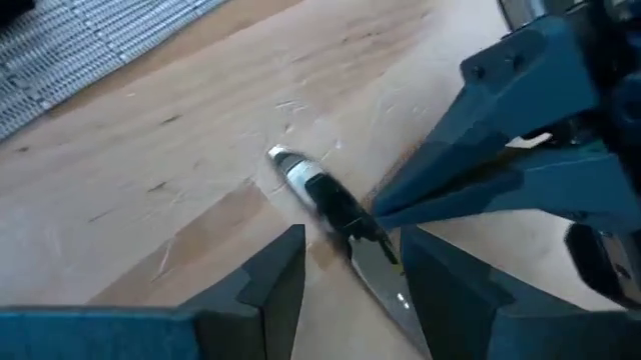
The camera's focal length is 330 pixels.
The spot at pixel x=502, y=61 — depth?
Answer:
About 111 mm.
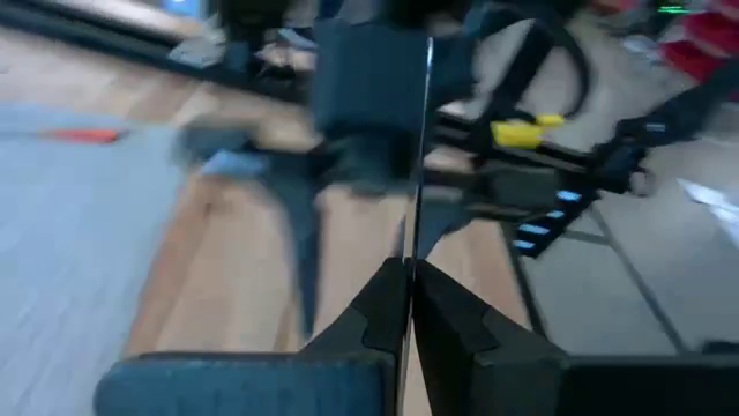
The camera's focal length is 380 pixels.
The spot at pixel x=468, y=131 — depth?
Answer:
About 589 mm.
